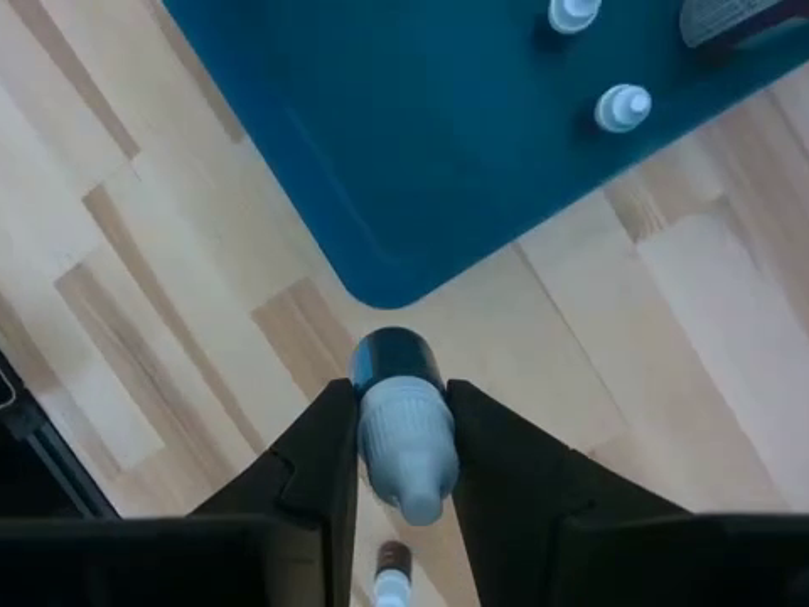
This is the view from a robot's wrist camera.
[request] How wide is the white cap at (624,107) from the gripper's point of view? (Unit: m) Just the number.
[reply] 0.021
